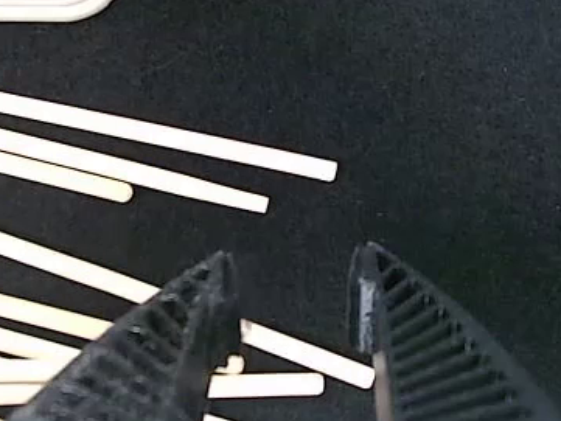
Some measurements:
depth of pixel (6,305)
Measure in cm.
19.3 cm
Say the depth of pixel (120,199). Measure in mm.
197 mm
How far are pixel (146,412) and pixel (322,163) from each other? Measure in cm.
11.3 cm
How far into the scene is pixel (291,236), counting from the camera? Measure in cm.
19.7 cm
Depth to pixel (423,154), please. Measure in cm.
20.0 cm
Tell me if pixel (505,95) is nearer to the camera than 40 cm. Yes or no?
Yes
